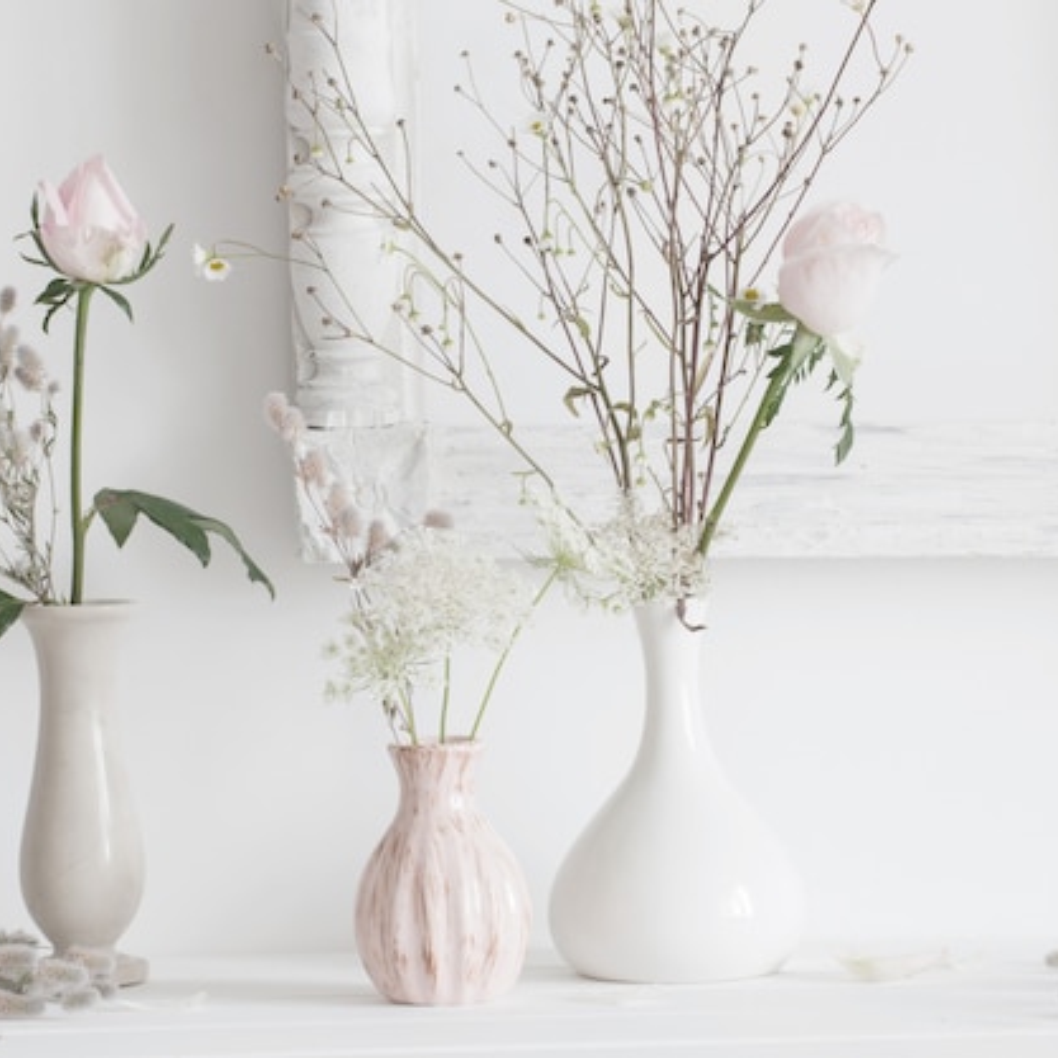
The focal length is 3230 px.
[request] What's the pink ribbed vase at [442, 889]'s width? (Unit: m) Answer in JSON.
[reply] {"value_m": 0.07}
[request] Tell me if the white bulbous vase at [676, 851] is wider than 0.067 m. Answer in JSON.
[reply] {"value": true}
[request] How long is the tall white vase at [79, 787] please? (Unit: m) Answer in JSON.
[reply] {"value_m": 0.18}
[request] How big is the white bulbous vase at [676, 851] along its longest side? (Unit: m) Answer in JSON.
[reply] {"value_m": 0.17}
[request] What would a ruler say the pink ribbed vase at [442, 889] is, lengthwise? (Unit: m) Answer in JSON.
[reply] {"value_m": 0.11}
